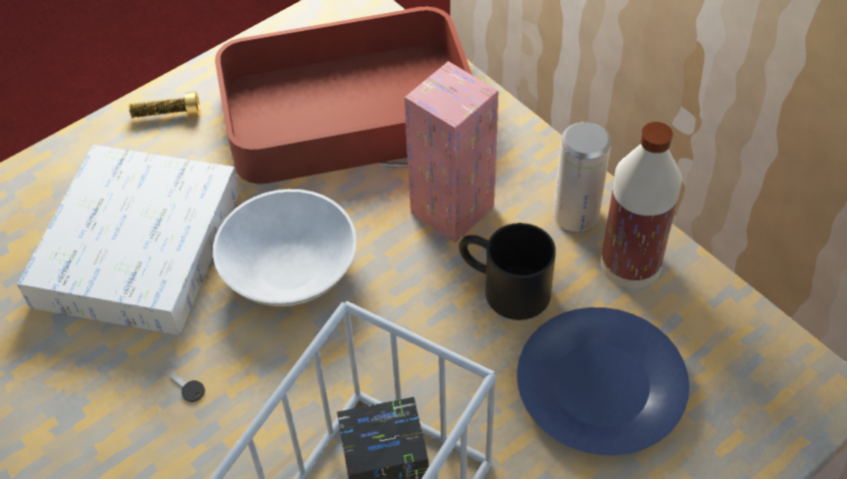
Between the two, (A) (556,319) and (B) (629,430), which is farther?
(A) (556,319)

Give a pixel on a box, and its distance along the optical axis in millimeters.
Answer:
(384, 441), 1005 millimeters

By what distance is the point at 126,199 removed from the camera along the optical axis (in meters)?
1.283

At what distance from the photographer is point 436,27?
1461 millimetres

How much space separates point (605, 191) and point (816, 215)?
268 millimetres

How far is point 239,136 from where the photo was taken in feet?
4.584

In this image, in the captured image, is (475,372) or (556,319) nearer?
(475,372)

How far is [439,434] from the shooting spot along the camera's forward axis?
113.1cm

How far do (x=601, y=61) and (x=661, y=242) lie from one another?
17.40 inches

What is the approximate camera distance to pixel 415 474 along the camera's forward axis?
1.011 m

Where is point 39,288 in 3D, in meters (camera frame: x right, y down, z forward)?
(-0.411, 0.053, 1.210)

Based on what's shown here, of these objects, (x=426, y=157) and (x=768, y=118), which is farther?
(x=768, y=118)

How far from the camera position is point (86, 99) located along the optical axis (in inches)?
103.97

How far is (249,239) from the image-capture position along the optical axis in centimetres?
128.3

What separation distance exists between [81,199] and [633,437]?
66.5cm

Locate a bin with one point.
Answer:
(329, 91)

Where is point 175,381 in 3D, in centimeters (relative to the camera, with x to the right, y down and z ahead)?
(-26.1, 15.0, 118.8)

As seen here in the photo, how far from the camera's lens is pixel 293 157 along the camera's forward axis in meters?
1.327

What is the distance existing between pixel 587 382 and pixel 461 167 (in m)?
0.261
